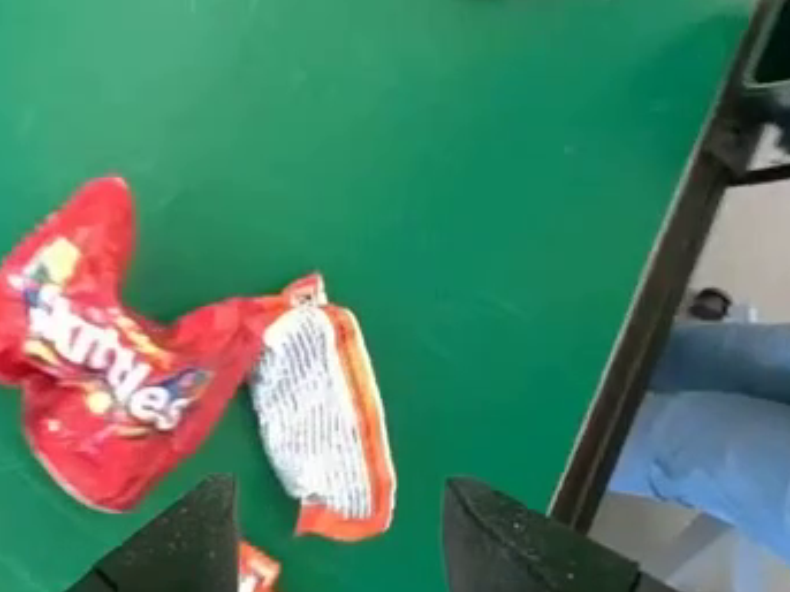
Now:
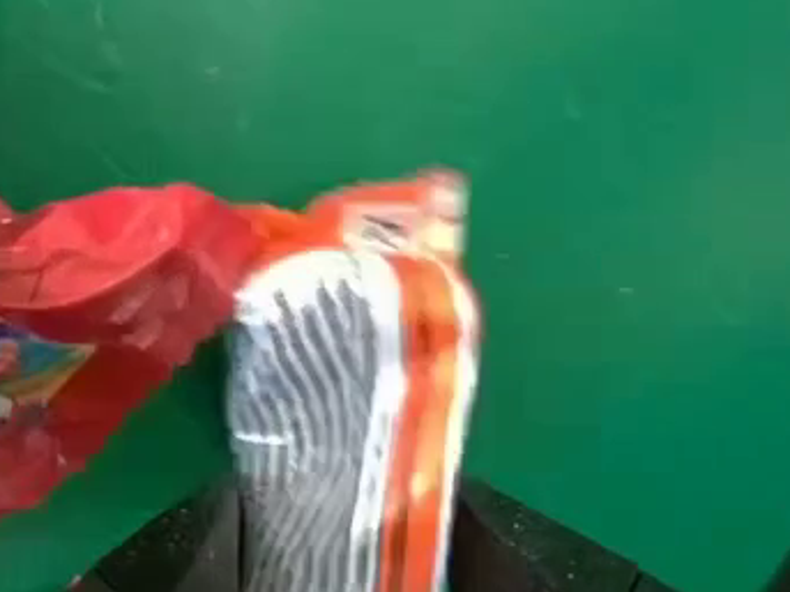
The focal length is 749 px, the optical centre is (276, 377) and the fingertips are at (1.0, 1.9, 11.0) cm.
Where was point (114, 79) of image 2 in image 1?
[187, 260]
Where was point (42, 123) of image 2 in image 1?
[160, 284]
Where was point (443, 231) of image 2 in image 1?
[322, 296]
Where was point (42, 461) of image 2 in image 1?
[192, 430]
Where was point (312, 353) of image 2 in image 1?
[301, 351]
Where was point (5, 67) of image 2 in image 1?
[142, 265]
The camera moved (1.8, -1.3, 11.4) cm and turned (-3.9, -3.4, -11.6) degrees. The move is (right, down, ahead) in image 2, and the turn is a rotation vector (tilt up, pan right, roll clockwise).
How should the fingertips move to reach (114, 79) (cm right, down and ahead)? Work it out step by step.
In image 1: (187, 260)
Lens distortion: small
Corrected for the turn = (187, 260) rotated by (3.9, 3.4, 11.6) degrees = (261, 197)
Parallax in x = 261 - 114 = 147 px
Pixels from centre = 261 - 276 = -15 px
Depth = (focal length * move right - pixels from centre * move ahead) / parallax = (749 * 1.8 - (-15) * 11.4) / 147 = (1348.2 - (-171)) / 147 = 1519.2 / 147 = 10.3 cm
Right of the camera = (x - centre x) * depth / focal length = (114 - 276) * 10.3 / 749 = -2.2 cm
Down from the camera = (y - centre y) * depth / focal length = (79 - 377) * 10.3 / 749 = -4.1 cm
From the fingertips = (right, down, depth) - fingertips = (-2.2, -4.1, 10.3) - (1.0, 1.9, 11.0) = (-3.2, -6.0, -0.7) cm
If I closed now, would that point be between the fingertips? no
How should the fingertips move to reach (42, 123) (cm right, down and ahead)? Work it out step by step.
In image 1: (160, 284)
Lens distortion: small
Corrected for the turn = (160, 284) rotated by (3.9, 3.4, 11.6) degrees = (230, 216)
Parallax in x = 230 - 42 = 188 px
Pixels from centre = 230 - 276 = -46 px
Depth = (focal length * move right - pixels from centre * move ahead) / parallax = (749 * 1.8 - (-46) * 11.4) / 188 = (1348.2 - (-524.4)) / 188 = 1872.6 / 188 = 10.0 cm
Right of the camera = (x - centre x) * depth / focal length = (42 - 276) * 10.0 / 749 = -3.1 cm
Down from the camera = (y - centre y) * depth / focal length = (123 - 377) * 10.0 / 749 = -3.4 cm
From the fingertips = (right, down, depth) - fingertips = (-3.1, -3.4, 10.0) - (1.0, 1.9, 11.0) = (-4.1, -5.3, -1.0) cm
If I closed now, would that point be between the fingertips? no
